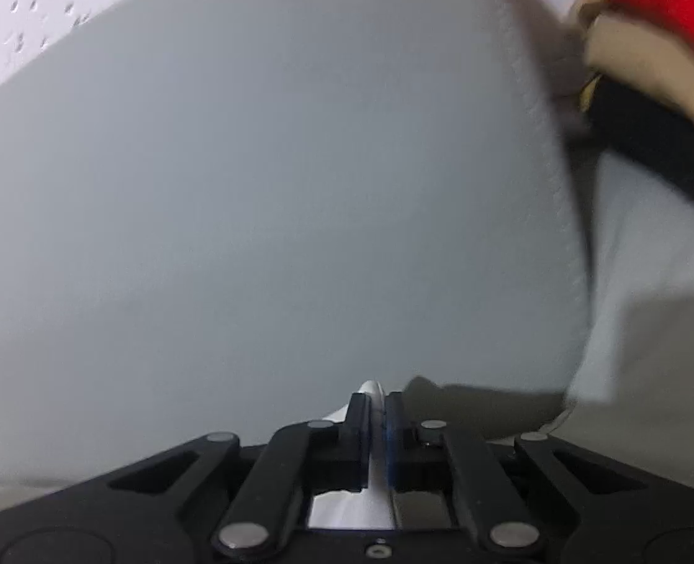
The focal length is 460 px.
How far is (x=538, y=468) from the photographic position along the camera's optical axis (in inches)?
2.92

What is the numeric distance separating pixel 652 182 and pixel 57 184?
10.51 inches

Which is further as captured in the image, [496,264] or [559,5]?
[559,5]

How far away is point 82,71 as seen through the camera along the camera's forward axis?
176 millimetres

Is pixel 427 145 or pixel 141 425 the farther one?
pixel 141 425

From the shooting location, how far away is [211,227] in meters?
0.187

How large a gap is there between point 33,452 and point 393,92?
30.5 centimetres

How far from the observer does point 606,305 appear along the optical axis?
0.501 ft

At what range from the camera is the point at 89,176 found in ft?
0.619

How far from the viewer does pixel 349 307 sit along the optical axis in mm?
188

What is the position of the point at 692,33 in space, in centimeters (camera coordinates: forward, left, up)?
(10.9, -11.7, 8.7)

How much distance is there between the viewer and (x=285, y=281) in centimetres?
18.9

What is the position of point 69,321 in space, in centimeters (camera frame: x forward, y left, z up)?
(21.0, 14.6, -2.0)

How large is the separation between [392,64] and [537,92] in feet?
0.200

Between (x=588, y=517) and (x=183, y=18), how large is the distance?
0.212 meters

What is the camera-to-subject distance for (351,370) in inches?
7.67

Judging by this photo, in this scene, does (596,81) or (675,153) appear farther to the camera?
(596,81)

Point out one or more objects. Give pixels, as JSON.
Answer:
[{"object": "white garment", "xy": [368, 392]}]
